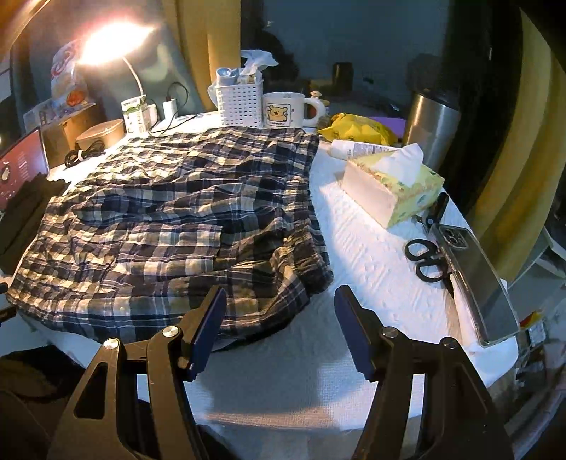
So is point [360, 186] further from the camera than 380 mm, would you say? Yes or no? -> No
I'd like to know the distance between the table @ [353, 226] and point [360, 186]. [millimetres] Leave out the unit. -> 55
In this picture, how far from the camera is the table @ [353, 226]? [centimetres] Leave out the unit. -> 24.6
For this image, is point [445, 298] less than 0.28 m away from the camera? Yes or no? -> Yes
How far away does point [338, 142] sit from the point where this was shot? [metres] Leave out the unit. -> 0.351
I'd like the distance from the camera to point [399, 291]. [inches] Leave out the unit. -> 7.2
